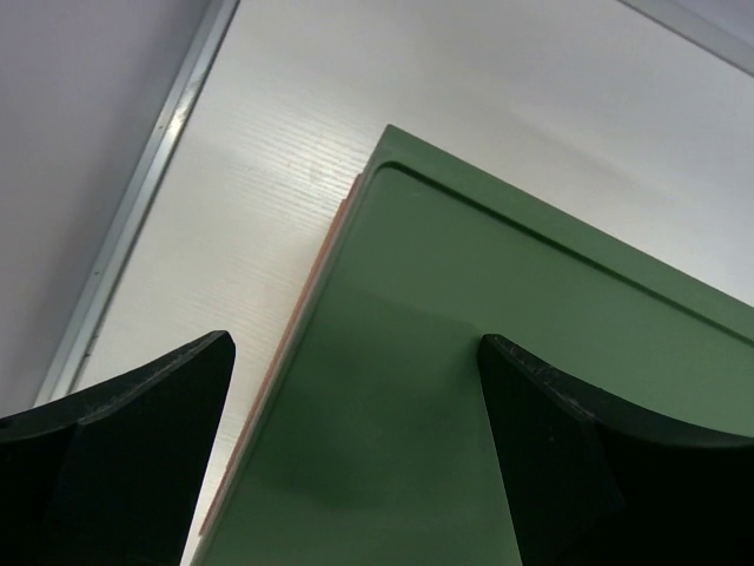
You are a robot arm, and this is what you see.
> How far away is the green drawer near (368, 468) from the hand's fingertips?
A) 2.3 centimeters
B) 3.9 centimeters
B
